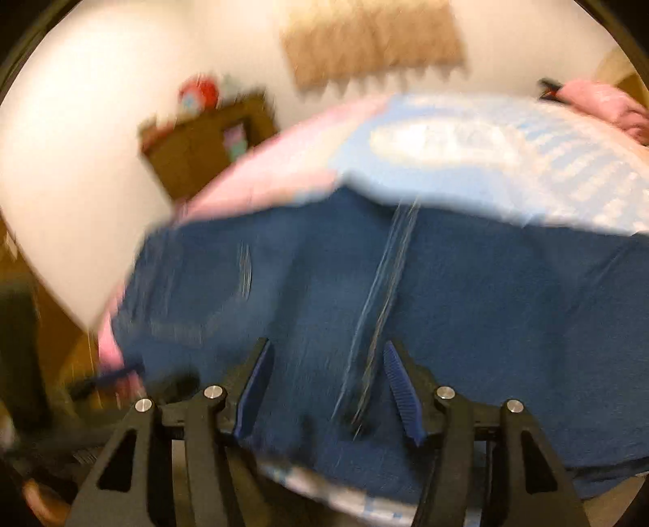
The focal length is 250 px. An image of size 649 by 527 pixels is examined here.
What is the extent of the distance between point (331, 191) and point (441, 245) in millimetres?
121

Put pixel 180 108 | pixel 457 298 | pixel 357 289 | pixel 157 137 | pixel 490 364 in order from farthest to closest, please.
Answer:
1. pixel 180 108
2. pixel 157 137
3. pixel 357 289
4. pixel 457 298
5. pixel 490 364

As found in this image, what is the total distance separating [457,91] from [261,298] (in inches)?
86.99

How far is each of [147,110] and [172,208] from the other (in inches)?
35.76

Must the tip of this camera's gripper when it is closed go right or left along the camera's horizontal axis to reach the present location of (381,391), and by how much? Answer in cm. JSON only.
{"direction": "right", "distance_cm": 2.7}

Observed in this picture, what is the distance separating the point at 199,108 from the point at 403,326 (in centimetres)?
223.4

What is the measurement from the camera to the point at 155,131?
1.251 meters

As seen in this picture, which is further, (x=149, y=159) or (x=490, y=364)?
(x=149, y=159)

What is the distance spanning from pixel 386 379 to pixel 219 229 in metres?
0.225

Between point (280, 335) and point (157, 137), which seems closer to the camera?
point (280, 335)

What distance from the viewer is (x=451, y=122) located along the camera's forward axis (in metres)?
0.460

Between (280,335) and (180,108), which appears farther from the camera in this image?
(180,108)

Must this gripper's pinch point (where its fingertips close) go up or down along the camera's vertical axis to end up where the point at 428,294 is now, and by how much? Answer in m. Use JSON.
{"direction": "up", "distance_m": 0.026}

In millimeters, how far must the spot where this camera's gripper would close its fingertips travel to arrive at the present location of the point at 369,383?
31

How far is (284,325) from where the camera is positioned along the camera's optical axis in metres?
0.166

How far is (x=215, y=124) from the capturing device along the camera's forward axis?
1.380 meters

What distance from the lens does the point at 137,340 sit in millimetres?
204

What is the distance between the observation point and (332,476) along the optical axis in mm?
106

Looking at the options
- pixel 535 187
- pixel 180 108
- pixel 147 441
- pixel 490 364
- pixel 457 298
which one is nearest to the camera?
pixel 147 441

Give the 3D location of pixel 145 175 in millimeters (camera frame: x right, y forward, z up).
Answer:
(-1387, 1388, 767)

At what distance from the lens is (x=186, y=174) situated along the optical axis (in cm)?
139.8

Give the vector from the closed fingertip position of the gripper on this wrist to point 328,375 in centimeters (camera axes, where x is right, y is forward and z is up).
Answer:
(-0.2, 1.0, -2.1)

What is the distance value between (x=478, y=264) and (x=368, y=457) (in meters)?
0.138

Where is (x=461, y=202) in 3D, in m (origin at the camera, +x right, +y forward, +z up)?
(0.135, 0.222, 0.077)

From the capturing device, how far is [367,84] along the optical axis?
5.234ft

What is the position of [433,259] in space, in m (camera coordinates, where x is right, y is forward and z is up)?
(0.073, 0.166, 0.013)

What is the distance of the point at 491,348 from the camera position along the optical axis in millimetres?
111
